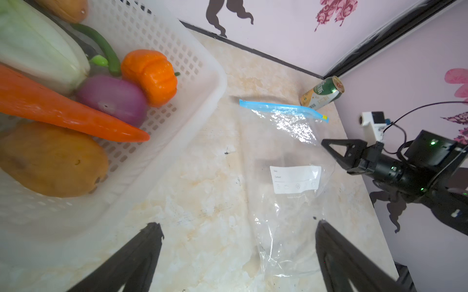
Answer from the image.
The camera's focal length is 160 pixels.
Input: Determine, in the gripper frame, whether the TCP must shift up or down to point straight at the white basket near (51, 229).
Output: Down.
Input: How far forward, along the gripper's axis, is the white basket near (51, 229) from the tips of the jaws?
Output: Approx. 2.3 centimetres.
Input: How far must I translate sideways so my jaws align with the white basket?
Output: Left by 14.0 centimetres.
